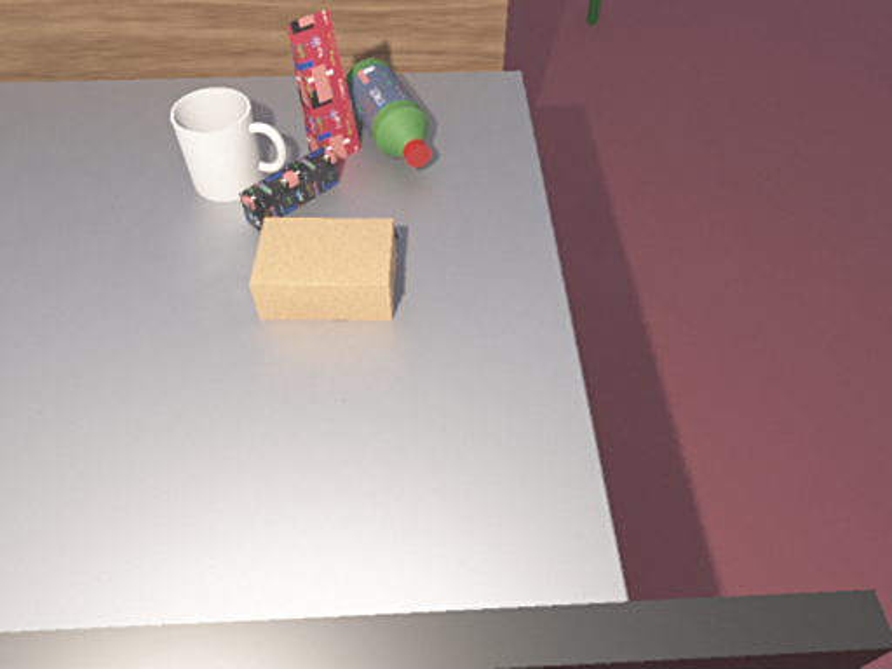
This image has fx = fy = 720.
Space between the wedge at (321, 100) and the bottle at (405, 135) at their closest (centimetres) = 1
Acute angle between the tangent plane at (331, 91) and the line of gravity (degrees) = 13
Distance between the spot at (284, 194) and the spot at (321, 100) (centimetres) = 12
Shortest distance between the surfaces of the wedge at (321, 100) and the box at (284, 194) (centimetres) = 2
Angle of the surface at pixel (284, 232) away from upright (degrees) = 90
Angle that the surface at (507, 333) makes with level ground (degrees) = 0
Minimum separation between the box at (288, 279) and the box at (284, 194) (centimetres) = 4
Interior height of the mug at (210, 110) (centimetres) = 9
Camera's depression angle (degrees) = 52
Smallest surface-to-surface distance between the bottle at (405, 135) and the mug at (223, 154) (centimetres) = 10
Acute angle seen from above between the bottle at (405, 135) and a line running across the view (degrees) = 65
